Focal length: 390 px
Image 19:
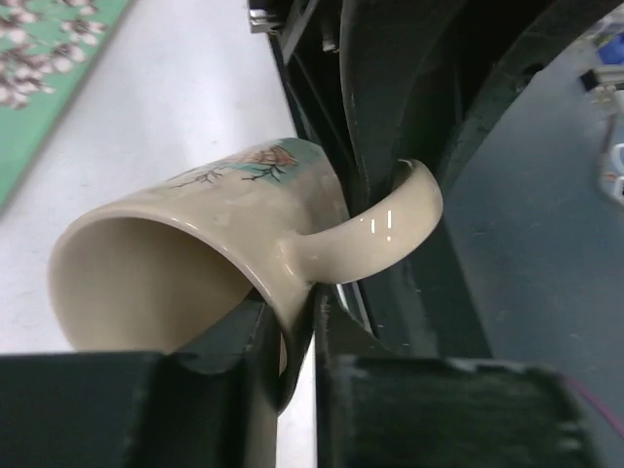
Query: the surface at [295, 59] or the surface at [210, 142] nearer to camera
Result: the surface at [295, 59]
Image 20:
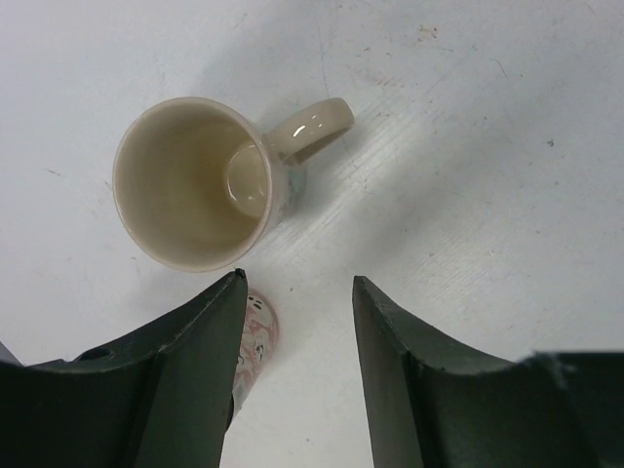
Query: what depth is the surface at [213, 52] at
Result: 323 mm
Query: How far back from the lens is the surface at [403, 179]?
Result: 313 mm
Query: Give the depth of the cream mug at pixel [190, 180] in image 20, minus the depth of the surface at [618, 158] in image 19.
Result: -343 mm
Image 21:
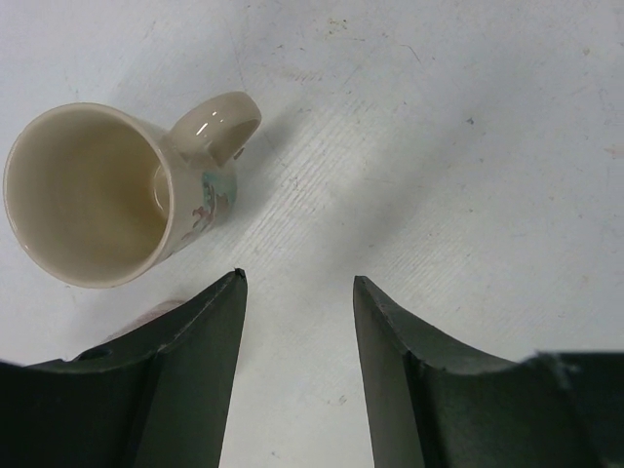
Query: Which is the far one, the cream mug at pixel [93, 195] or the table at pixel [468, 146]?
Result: the table
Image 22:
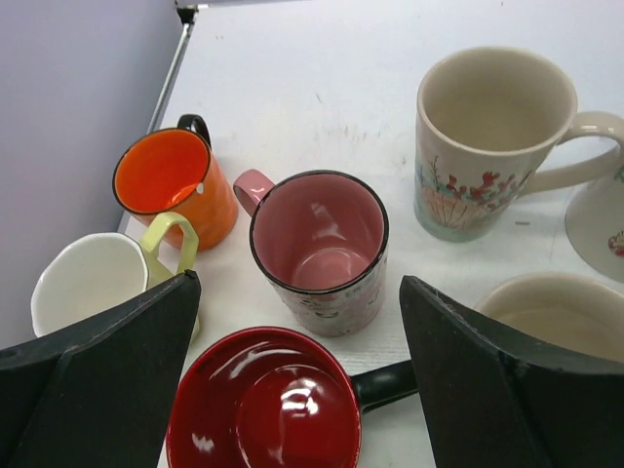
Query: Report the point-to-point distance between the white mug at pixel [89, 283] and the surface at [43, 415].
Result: 244 mm
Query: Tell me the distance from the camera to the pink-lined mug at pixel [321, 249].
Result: 342 mm
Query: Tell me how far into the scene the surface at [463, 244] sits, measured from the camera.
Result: 339 mm
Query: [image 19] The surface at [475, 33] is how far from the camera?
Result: 92 mm
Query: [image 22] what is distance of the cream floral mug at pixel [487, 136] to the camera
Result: 303 mm
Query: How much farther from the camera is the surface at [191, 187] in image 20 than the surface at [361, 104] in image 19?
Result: 175 mm
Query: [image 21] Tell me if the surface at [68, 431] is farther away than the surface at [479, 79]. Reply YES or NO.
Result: NO
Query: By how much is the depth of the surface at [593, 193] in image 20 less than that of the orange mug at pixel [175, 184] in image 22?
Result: 100 mm
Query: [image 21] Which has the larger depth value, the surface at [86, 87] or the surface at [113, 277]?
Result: the surface at [86, 87]
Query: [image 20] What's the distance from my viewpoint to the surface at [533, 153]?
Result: 292 mm
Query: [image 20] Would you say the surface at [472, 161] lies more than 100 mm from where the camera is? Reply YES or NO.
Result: YES
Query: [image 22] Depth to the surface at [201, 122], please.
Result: 370 mm
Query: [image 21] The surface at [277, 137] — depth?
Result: 310 mm
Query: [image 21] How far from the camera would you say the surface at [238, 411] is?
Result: 350 mm
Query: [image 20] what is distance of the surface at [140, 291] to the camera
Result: 373 mm
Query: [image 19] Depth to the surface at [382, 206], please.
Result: 116 mm
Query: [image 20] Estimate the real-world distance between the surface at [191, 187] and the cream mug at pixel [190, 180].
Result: 5 mm
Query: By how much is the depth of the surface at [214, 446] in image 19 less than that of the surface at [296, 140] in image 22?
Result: 362 mm
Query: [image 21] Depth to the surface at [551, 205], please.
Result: 297 mm
